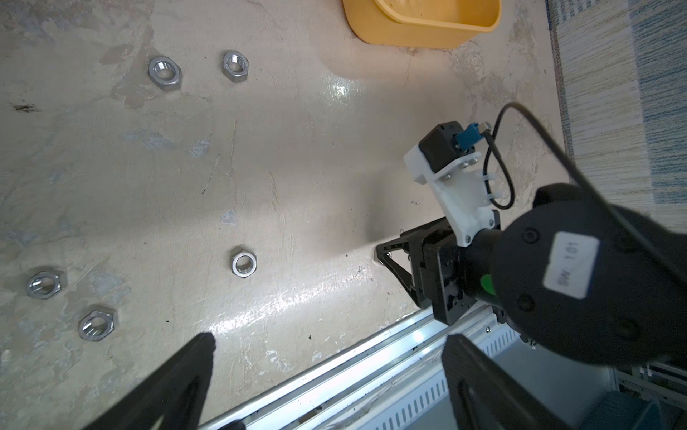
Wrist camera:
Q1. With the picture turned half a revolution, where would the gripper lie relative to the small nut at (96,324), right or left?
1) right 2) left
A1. 2)

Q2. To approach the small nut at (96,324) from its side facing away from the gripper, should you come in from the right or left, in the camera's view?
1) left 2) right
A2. 1)

